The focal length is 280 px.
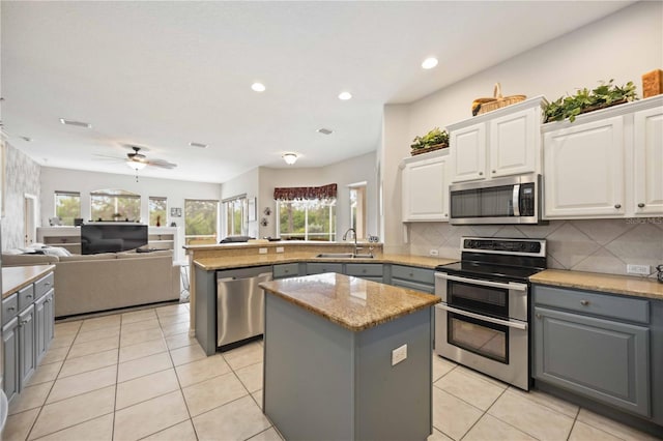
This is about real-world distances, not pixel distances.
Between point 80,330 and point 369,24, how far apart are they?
182 inches

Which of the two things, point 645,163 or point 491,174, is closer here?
point 645,163

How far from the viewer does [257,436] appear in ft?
5.82

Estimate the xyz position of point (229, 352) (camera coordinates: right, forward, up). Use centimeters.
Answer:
(-105, 286, -136)

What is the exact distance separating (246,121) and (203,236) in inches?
271

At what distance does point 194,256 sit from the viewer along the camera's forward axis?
10.5 feet

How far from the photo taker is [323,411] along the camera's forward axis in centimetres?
143

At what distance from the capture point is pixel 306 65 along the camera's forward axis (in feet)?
9.51

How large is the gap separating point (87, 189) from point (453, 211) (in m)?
9.79

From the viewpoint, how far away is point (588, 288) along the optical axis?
1898 mm

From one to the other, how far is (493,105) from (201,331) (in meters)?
3.73

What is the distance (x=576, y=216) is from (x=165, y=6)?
3.63m

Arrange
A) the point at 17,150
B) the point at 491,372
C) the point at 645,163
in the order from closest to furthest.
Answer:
the point at 645,163 → the point at 491,372 → the point at 17,150

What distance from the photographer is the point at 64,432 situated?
180 cm

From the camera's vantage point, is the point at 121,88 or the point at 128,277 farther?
the point at 128,277

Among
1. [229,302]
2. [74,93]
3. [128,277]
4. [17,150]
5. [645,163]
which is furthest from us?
[17,150]

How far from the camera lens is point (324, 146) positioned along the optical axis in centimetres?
575

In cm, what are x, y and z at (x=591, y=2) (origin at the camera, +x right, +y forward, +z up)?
(206, 220, 173)

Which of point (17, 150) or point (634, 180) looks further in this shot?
point (17, 150)

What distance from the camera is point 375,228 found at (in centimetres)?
600

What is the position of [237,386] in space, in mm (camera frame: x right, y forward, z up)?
(-772, 2283, -1369)

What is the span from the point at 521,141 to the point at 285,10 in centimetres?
226

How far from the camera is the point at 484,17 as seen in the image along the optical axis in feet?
7.49
